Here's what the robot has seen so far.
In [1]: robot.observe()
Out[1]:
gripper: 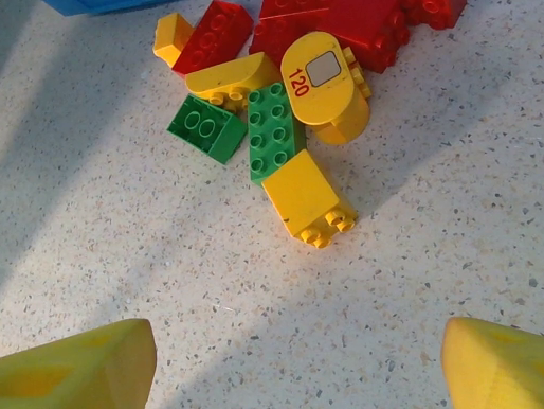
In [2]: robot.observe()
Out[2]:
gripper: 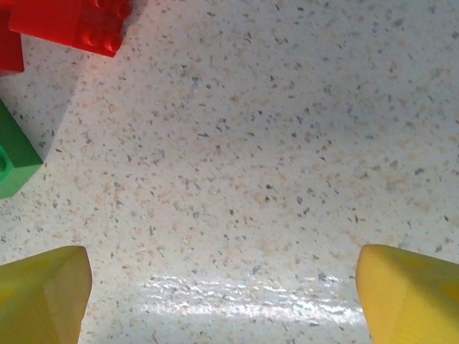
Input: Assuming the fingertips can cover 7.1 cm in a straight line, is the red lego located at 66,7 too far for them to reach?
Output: yes
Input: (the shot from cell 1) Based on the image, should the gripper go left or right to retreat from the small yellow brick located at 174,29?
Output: right
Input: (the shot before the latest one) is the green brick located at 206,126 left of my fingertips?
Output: yes
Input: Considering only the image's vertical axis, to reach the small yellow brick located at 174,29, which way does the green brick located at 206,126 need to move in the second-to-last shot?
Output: up
